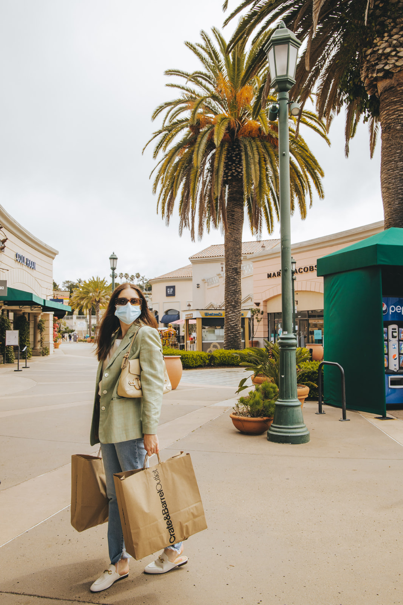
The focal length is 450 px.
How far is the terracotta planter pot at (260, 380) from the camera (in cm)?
823.4
